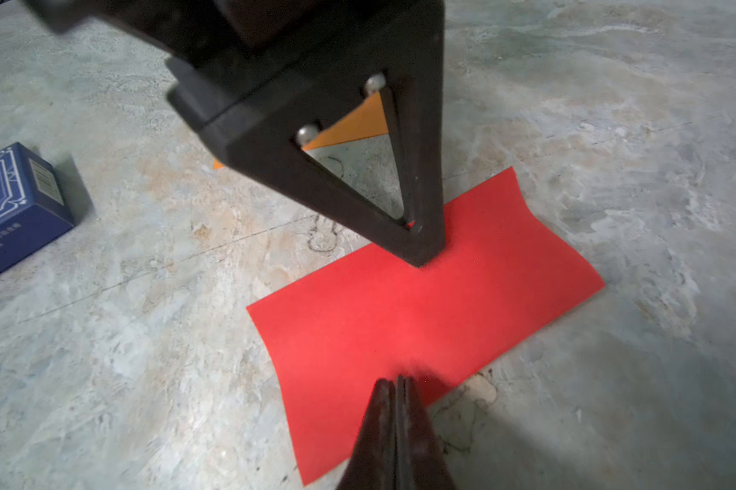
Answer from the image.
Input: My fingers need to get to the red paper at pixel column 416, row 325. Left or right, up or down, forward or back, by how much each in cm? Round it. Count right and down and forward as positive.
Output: +1, -1, +2
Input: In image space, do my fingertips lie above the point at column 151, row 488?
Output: yes
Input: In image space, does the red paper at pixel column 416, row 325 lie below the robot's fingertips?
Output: no
